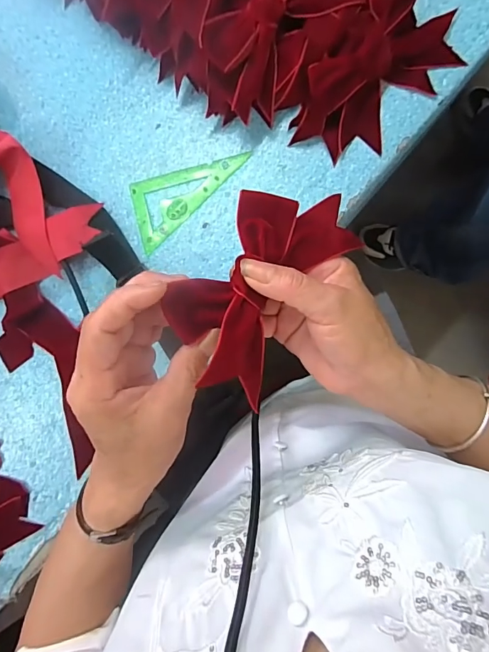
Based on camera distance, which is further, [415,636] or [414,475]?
[414,475]

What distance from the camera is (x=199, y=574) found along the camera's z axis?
0.247 meters

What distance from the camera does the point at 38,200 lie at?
0.364 m

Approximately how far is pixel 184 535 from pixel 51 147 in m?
0.352

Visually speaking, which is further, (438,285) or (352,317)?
(438,285)

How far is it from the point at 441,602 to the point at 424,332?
941 millimetres

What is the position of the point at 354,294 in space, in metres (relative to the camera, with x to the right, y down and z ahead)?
(0.067, -0.019, 0.256)

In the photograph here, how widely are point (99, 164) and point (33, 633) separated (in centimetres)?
38.1

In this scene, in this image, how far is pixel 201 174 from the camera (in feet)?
1.232

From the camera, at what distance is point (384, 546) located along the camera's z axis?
217 millimetres

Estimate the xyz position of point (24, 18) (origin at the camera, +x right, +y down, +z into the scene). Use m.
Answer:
(-0.204, -0.286, 0.391)

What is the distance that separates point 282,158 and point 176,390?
0.236 m

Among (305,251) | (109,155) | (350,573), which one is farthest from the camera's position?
(109,155)

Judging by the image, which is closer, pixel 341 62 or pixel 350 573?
pixel 350 573

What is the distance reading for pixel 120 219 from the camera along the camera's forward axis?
0.382 meters

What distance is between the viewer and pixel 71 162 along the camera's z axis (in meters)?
0.389

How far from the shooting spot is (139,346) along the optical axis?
25.7 centimetres

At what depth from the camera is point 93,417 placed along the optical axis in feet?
0.729

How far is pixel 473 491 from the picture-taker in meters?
0.225

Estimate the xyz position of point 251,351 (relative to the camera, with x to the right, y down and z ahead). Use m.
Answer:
(0.004, 0.016, 0.252)

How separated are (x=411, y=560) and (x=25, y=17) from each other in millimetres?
526

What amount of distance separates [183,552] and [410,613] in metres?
0.137

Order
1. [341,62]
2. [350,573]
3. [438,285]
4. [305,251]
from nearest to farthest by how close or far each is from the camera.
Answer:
[350,573] < [305,251] < [341,62] < [438,285]
